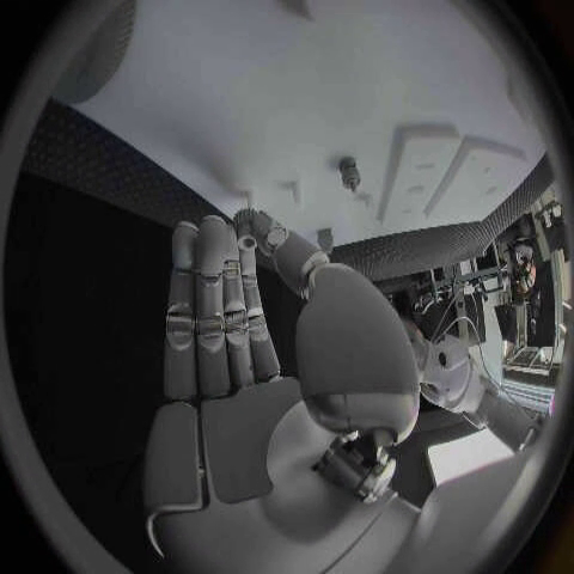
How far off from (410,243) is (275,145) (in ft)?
0.99

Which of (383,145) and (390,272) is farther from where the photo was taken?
(390,272)

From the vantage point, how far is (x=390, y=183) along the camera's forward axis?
0.12 metres

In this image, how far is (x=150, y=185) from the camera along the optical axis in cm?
10.0

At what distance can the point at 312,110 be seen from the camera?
70 millimetres

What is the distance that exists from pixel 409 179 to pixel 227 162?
5.97 inches

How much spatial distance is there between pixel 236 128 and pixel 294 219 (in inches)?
4.31

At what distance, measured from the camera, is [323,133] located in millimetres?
84

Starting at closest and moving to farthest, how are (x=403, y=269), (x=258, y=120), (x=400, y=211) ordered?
(x=258, y=120) → (x=400, y=211) → (x=403, y=269)

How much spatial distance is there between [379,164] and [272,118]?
0.292ft

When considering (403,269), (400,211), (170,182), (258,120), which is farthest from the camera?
(403,269)

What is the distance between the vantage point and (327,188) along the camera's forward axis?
0.435 ft

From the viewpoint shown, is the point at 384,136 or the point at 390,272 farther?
the point at 390,272

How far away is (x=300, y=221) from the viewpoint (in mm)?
183

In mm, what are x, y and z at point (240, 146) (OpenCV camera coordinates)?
(-28, -74, 90)

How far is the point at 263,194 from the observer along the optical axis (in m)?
0.14

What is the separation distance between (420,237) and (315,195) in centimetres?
24.0

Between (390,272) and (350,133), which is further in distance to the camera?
(390,272)

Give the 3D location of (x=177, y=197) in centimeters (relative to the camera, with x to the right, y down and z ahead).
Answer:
(-9.8, -6.6, 12.3)

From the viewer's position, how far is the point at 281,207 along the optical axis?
155 mm

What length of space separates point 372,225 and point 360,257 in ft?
0.45

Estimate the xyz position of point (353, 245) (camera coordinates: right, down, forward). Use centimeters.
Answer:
(12.3, -5.6, 26.0)

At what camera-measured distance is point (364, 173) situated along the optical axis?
114 mm
